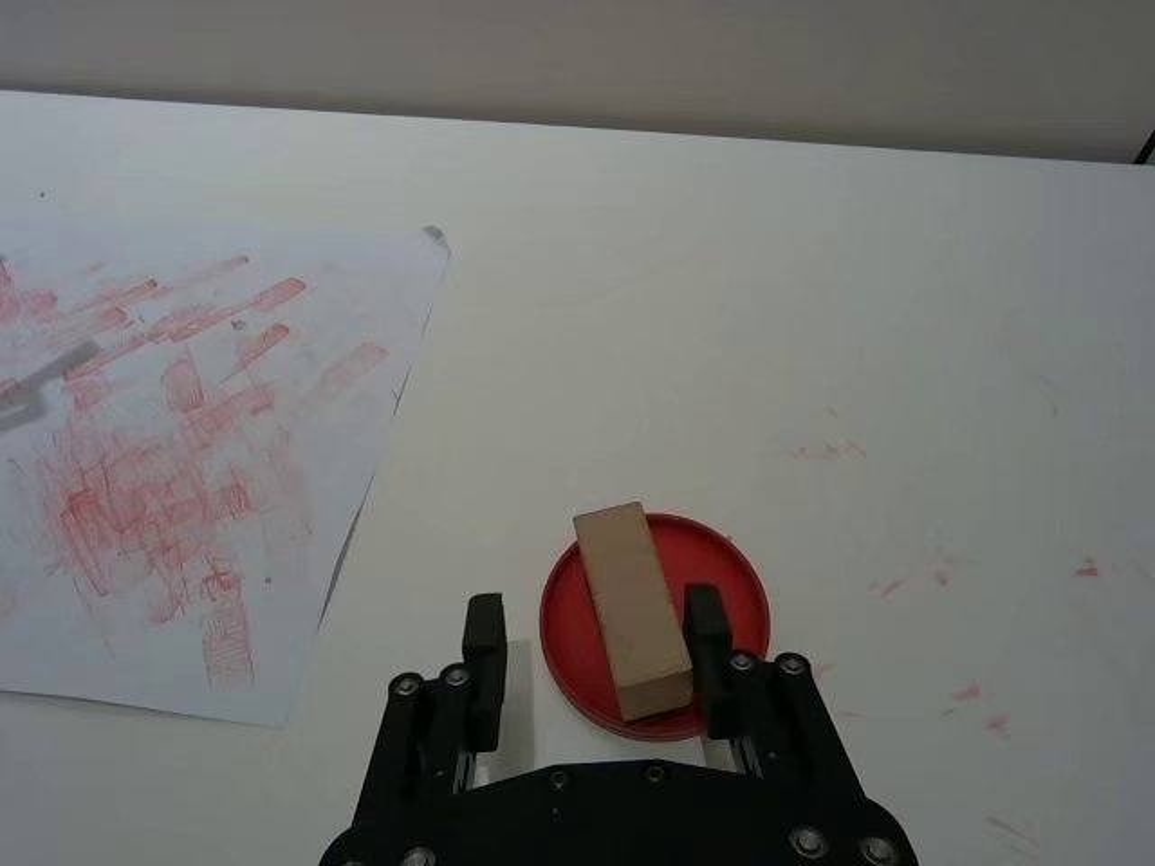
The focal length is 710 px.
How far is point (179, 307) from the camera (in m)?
0.290
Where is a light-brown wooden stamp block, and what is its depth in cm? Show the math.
Location: (632, 605)
Endpoints: (600, 620), (671, 601)
Size in the image = √((671 - 600)² + (620 - 601)²) = 73 px
Real size ≈ 1.7 cm
Depth = focal length × real size / size in the image = 710 × 1.7 / 73 = 16.5 cm
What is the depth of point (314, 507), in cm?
23.8
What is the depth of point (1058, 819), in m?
0.175
